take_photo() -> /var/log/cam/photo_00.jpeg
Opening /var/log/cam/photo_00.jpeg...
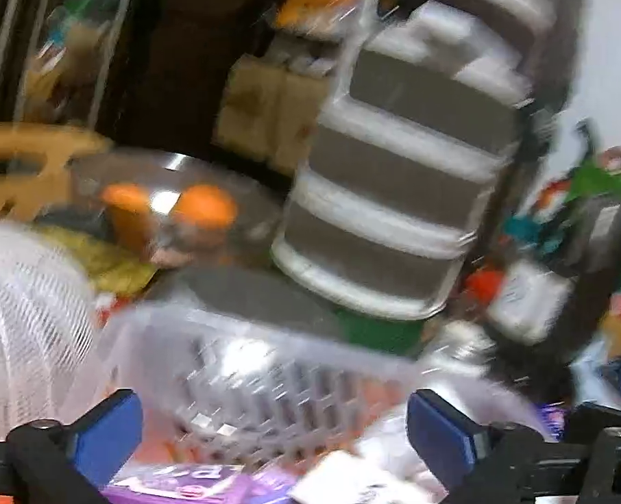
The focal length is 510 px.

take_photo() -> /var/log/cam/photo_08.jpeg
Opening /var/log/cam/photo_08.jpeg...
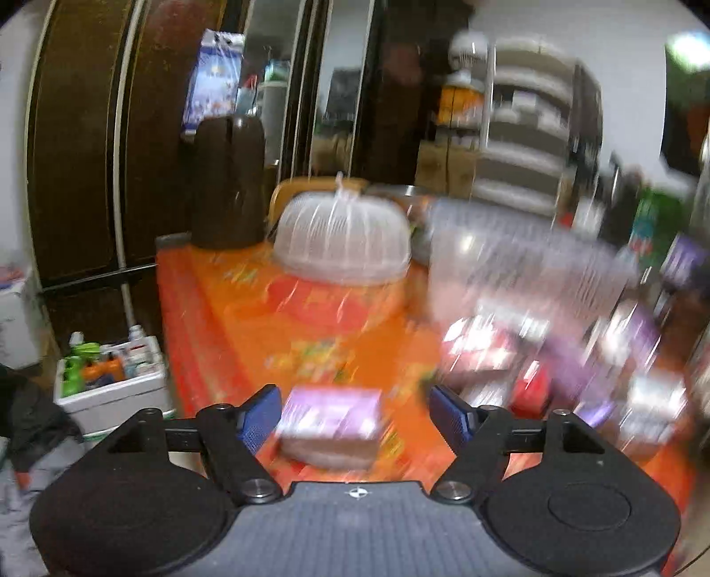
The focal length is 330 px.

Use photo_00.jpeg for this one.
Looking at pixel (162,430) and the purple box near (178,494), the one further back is pixel (162,430).
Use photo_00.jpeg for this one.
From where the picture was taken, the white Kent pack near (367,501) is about twenty-three centimetres away.
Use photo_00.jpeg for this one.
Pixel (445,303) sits sixty-two centimetres from the camera.
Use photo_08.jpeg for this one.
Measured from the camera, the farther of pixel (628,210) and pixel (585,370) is pixel (628,210).
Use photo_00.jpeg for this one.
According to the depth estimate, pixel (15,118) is ninety-one centimetres from the camera.
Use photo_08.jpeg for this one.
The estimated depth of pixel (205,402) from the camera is twenty-three centimetres.
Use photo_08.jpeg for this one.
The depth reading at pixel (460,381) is twenty-three centimetres.
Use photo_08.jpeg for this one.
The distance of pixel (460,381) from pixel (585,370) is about ten centimetres.
